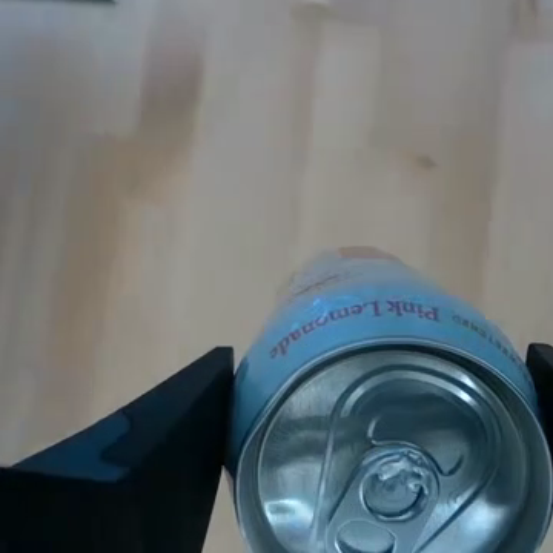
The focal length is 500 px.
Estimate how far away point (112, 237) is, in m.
0.387
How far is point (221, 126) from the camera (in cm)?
38.7
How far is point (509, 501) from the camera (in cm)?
8.7
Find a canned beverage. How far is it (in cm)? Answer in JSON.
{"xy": [390, 461], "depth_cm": 8.4}
